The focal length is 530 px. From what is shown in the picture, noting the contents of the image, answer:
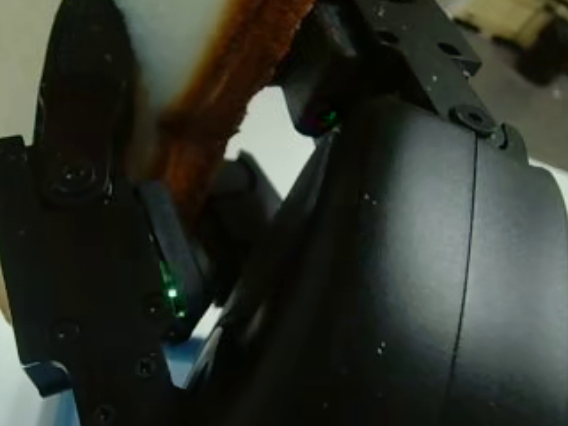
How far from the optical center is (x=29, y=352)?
65 millimetres

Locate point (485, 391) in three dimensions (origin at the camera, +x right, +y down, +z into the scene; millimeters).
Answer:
(21, 19, 60)

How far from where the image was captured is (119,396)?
6.5 centimetres

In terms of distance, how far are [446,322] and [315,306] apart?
14mm

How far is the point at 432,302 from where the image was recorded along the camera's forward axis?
0.063m

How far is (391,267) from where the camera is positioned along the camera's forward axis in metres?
0.064

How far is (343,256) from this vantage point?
6.4cm

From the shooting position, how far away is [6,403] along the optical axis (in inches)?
8.14

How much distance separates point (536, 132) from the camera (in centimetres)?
294.9

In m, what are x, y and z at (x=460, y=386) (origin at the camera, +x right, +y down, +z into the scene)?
(0.018, 0.018, 0.059)

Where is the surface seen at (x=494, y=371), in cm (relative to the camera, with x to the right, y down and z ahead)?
(2.2, 1.7, 6.1)

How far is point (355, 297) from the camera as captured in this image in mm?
61

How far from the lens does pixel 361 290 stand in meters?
0.061
